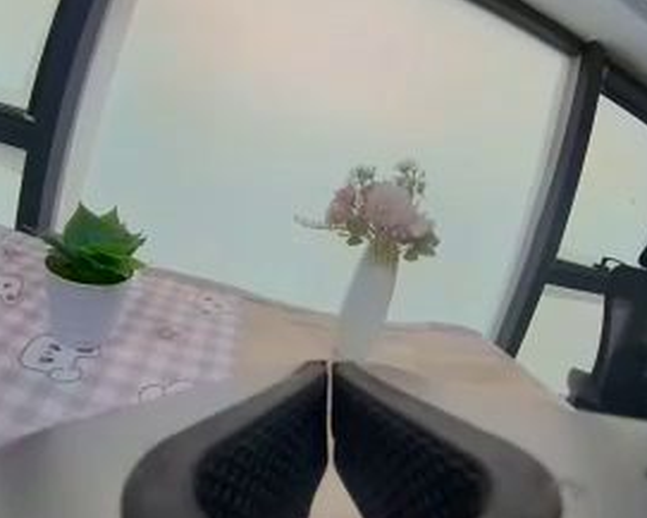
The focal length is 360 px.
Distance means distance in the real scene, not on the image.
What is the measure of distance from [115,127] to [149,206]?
0.850 ft

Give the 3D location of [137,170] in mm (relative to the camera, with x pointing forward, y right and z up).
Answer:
(986, -561, 249)

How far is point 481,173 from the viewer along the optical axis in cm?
118.0

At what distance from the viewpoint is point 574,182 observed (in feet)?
3.872

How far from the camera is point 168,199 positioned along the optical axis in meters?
1.028

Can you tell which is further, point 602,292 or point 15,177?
point 602,292

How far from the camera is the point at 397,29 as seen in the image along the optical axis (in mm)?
976

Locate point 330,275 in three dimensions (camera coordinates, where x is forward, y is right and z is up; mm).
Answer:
(1190, 23, -56)

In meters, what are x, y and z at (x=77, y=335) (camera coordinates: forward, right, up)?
(0.395, -0.295, -0.102)

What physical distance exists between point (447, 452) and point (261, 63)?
1088 mm

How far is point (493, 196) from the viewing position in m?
1.217

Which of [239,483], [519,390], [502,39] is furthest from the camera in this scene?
[502,39]

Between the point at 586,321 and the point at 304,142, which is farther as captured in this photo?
the point at 586,321

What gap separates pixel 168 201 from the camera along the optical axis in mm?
1030

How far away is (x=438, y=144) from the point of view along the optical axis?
1.119 metres

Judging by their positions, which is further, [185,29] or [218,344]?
[185,29]

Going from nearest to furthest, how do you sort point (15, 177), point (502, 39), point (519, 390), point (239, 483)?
point (239, 483)
point (519, 390)
point (15, 177)
point (502, 39)

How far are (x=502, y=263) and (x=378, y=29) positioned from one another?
3.173ft

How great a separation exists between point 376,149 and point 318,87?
0.266 meters

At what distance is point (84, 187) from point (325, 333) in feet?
2.823

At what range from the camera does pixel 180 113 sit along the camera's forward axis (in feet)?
3.129

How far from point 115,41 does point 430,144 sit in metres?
1.046

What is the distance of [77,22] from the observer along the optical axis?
72.9 cm
